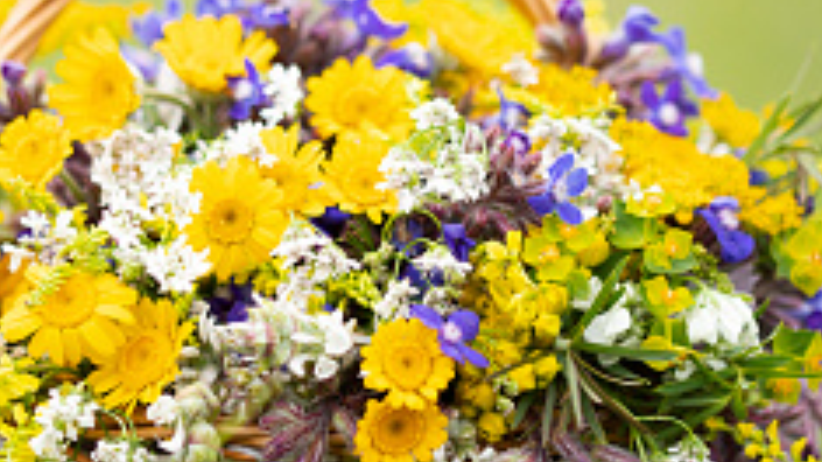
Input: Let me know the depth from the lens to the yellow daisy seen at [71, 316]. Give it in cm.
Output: 79.8 cm.
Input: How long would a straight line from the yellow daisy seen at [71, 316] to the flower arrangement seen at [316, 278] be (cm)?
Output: 8.2 cm.
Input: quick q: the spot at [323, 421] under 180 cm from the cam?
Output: Yes.
